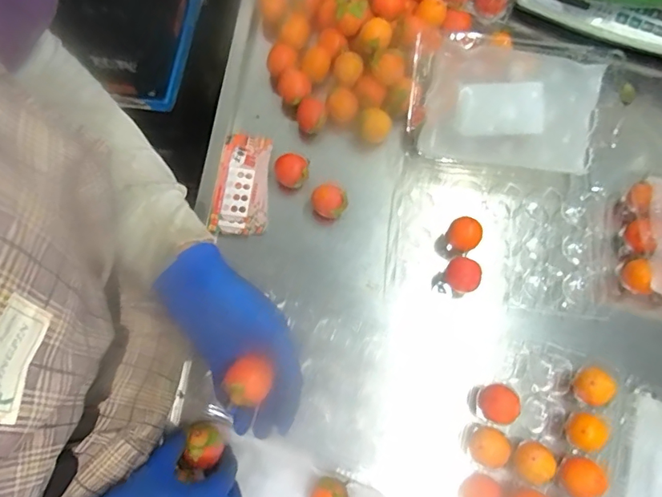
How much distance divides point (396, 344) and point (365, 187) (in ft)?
0.630

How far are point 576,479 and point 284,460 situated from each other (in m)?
0.280

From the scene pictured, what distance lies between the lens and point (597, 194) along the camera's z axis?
21.41 inches

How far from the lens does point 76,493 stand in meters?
0.363

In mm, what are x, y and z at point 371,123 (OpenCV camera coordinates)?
(49, -152, 579)

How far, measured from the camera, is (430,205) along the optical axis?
56.6 centimetres

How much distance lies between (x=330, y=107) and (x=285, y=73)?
6.7 centimetres

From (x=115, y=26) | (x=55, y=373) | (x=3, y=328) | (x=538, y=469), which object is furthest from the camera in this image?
(x=115, y=26)

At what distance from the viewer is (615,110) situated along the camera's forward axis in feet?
1.981

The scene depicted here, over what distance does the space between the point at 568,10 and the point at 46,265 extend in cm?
66.3

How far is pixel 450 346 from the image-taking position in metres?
0.551

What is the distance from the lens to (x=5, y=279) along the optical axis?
210mm

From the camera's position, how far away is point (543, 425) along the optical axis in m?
0.501

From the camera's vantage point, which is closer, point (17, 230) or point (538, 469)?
point (17, 230)

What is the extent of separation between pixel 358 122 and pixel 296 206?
0.129 m

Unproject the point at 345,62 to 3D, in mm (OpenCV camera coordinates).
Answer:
(17, -232, 594)

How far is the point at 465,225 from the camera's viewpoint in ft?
1.700

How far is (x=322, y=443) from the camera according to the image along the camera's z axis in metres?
0.476

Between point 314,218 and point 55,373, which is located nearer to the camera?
point 55,373

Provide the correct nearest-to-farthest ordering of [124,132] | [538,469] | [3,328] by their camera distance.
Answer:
[3,328], [124,132], [538,469]

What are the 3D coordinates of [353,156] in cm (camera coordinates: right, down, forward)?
(2.9, -11.5, 59.6)

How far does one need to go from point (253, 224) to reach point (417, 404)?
0.283 m
